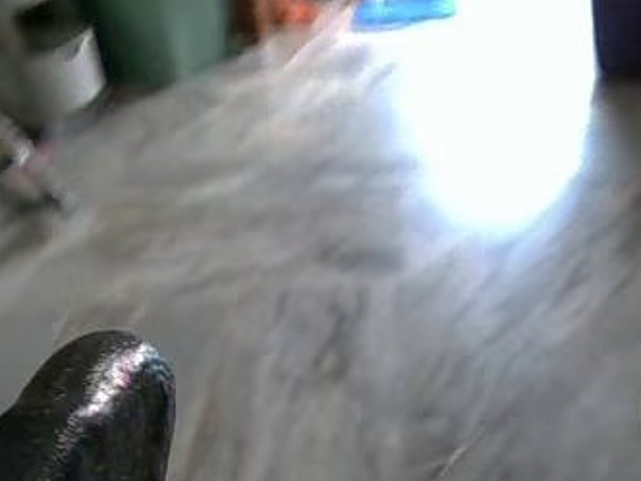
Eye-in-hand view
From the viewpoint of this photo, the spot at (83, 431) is 8 centimetres away.
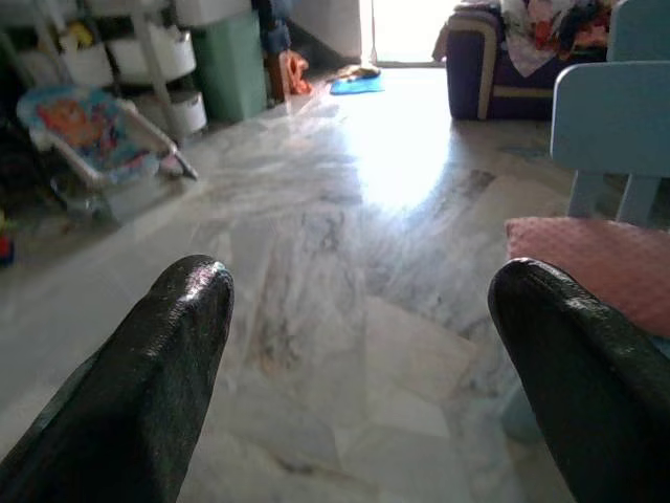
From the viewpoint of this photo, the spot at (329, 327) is 117 centimetres away.
